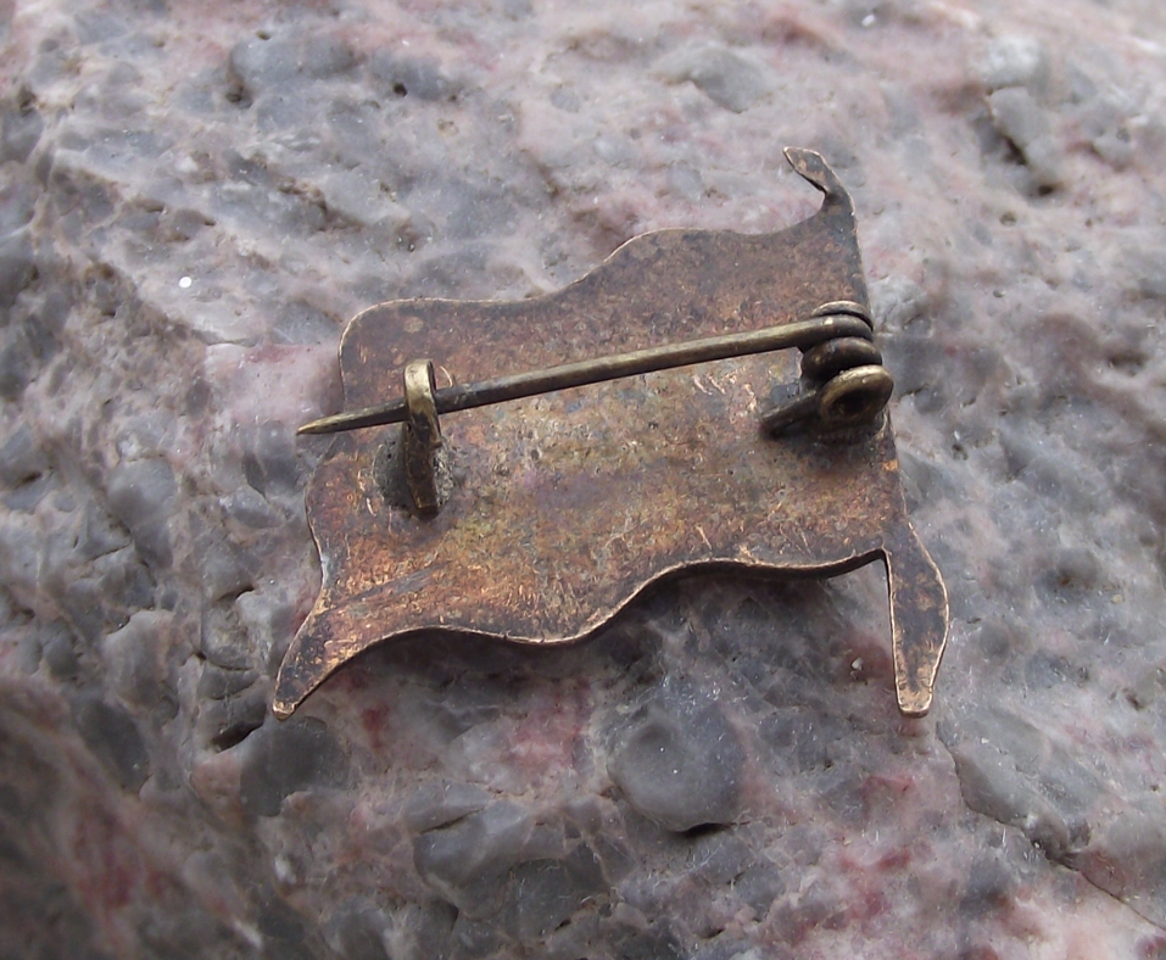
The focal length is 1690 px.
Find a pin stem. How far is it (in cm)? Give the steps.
Position in the image: (604, 369)
Opposite edges: (302, 428), (868, 321)
Size in the image = sqrt((868 - 302)**2 + (428 - 321)**2) = 576 px
Physical size ~ 2.4 cm
Distance = focal length * physical size / size in the image = 1690 * 2.4 / 576 = 7.0 cm
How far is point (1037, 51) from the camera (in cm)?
9.0
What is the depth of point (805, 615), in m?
0.075
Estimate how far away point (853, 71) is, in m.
0.089
